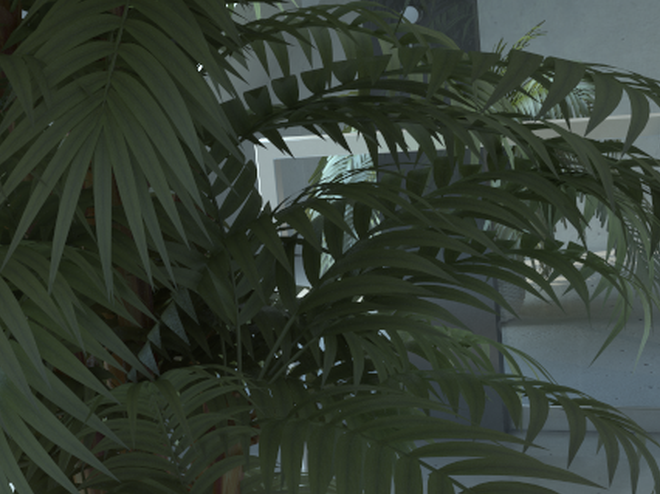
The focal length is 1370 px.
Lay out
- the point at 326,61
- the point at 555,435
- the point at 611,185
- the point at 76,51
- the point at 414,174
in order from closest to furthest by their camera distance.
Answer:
the point at 76,51 → the point at 611,185 → the point at 414,174 → the point at 326,61 → the point at 555,435

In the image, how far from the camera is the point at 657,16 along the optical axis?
2.06 metres

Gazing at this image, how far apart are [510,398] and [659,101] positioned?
265 mm

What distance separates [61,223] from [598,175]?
51 cm

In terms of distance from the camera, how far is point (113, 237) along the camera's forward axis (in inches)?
36.2

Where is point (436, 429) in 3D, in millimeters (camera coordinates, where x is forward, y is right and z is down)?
(884, 66, 116)

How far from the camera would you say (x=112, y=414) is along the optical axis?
1.00 meters

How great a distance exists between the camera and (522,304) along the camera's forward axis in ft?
7.24

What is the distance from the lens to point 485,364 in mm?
1135

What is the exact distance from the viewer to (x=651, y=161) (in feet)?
3.50

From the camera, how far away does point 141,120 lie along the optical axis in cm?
76

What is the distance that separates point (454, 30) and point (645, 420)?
26.4 inches

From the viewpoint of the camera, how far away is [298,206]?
0.92 meters

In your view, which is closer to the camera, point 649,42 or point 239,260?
point 239,260

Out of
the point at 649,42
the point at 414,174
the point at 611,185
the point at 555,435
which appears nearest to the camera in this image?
the point at 611,185

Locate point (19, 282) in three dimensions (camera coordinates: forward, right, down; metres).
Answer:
(0.72, -0.17, 0.02)

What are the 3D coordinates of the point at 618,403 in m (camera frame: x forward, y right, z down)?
(2.20, 0.44, 0.24)

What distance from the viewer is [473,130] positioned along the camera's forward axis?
3.67ft

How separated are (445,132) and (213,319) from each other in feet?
0.76

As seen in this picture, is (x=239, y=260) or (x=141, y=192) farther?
(x=239, y=260)

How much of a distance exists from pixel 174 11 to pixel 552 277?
1.70ft

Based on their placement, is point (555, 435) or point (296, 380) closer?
point (296, 380)

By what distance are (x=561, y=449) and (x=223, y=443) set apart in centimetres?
135
